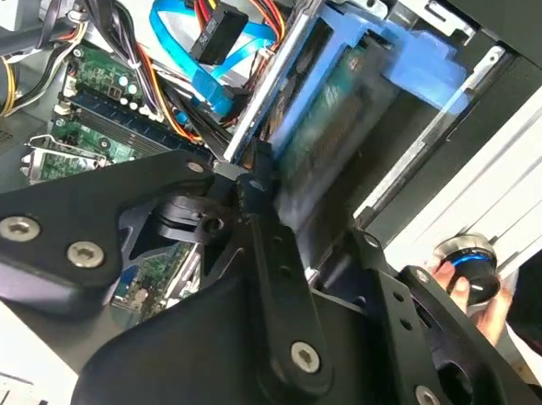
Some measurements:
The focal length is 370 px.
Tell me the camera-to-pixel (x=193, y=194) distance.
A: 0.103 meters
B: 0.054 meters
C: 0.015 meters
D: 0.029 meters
A

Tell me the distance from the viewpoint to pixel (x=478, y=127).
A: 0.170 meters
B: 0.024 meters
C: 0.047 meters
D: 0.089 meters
A

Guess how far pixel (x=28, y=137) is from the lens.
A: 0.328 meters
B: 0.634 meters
A

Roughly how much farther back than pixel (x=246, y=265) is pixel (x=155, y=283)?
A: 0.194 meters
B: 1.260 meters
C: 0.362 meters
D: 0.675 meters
C

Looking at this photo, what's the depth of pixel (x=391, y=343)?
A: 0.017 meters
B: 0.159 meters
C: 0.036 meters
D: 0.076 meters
D

